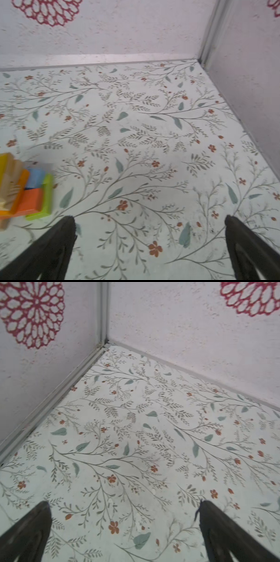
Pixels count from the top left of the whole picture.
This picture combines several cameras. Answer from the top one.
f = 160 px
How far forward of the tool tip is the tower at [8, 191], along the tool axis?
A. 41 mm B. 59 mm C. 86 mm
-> C
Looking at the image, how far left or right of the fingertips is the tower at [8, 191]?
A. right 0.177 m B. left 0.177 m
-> B
